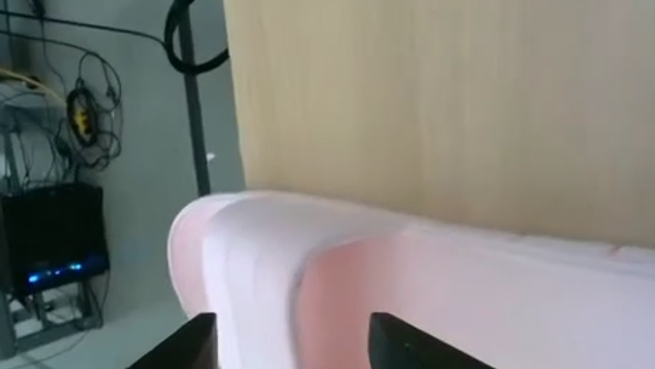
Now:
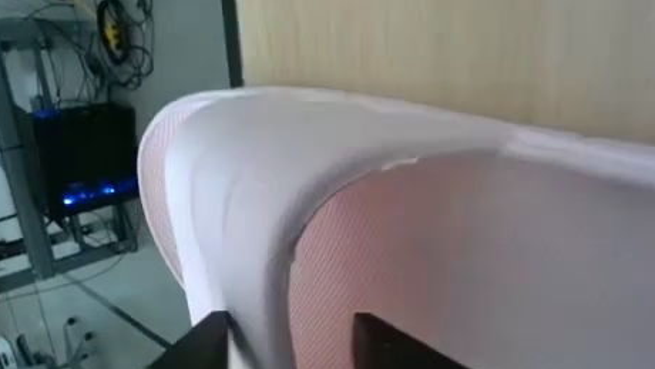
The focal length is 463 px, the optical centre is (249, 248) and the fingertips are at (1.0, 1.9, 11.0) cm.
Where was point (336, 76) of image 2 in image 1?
[306, 181]
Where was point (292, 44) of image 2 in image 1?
[278, 164]
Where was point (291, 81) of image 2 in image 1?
[278, 185]
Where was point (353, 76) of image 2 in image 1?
[318, 183]
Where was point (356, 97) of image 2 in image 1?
[322, 201]
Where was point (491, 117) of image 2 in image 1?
[400, 212]
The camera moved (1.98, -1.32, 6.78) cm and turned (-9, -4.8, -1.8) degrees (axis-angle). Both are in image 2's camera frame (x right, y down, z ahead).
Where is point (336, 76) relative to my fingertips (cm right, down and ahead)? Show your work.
Same point in image 1: (306, 181)
Lens distortion: small
Corrected for the turn = (306, 181) rotated by (9, 4.8, 1.8) degrees = (352, 105)
Disparity in y = 105 - 76 = 29 px
Pixels from centre = 105 - 248 = -143 px
Depth = (focal length * move down - pixels from centre * move ahead) / disparity = (463 * (-1.32) - (-143) * 6.78) / 29 = (-611.16 - (-969.54)) / 29 = 358.38 / 29 = 12.4 cm
Right of the camera = (x - centre x) * depth / focal length = (336 - 249) * 12.4 / 463 = 2.3 cm
Down from the camera = (y - centre y) * depth / focal length = (76 - 248) * 12.4 / 463 = -4.6 cm
Offset = (right, down, depth) - fingertips = (2.3, -4.6, 12.4) - (1.0, 1.9, 11.0) = (1.3, -6.5, 1.4) cm
Between the fingers? no
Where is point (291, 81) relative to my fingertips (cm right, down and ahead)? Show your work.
Same point in image 1: (278, 185)
Lens distortion: small
Corrected for the turn = (278, 185) rotated by (9, 4.8, 1.8) degrees = (322, 109)
Disparity in x = 322 - 291 = 31 px
Pixels from centre = 322 - 249 = 73 px
Depth = (focal length * move right - pixels from centre * move ahead) / disparity = (463 * 1.98 - 73 * 6.78) / 31 = (916.74 - 494.94) / 31 = 421.8 / 31 = 13.6 cm
Right of the camera = (x - centre x) * depth / focal length = (291 - 249) * 13.6 / 463 = 1.2 cm
Down from the camera = (y - centre y) * depth / focal length = (81 - 248) * 13.6 / 463 = -4.9 cm
Offset = (right, down, depth) - fingertips = (1.2, -4.9, 13.6) - (1.0, 1.9, 11.0) = (0.2, -6.8, 2.6) cm
Between the fingers? no
